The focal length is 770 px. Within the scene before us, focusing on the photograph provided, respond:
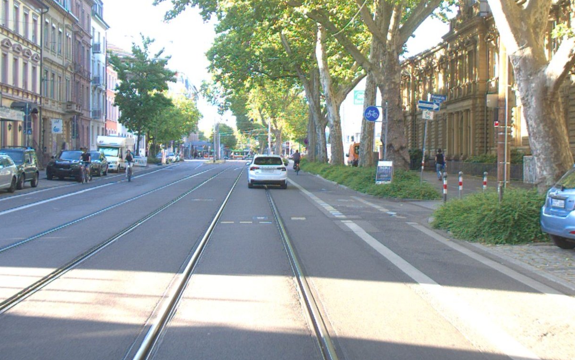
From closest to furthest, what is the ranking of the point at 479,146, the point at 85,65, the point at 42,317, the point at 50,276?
the point at 42,317, the point at 50,276, the point at 479,146, the point at 85,65

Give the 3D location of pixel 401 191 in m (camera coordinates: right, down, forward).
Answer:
(4.12, 0.40, 27.93)

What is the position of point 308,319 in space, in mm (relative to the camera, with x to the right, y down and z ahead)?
(194, 1229, 7167)

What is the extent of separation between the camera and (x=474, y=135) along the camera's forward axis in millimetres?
53445

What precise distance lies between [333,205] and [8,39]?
3610 centimetres

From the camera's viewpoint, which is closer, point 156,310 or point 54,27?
point 156,310

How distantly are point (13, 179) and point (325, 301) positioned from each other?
24.8 metres

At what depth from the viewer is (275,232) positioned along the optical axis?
14.9m

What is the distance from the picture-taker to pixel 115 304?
7.68 meters

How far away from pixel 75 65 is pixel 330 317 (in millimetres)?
67885

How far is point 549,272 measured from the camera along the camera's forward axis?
10792 millimetres

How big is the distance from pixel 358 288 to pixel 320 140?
169 feet

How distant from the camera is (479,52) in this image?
173 ft

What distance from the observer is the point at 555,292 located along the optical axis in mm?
9198

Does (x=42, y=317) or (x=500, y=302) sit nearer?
(x=42, y=317)

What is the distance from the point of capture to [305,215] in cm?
1874

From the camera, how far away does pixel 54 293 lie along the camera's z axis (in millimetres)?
8168

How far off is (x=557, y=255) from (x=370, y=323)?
20.2 feet

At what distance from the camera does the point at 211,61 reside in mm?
74821

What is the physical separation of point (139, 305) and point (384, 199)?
2012 cm

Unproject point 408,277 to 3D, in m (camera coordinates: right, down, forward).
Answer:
(1.55, 1.19, 9.89)

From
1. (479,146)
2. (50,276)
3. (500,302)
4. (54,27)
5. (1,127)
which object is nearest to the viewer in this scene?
(500,302)

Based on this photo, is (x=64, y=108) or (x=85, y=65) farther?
(x=85, y=65)
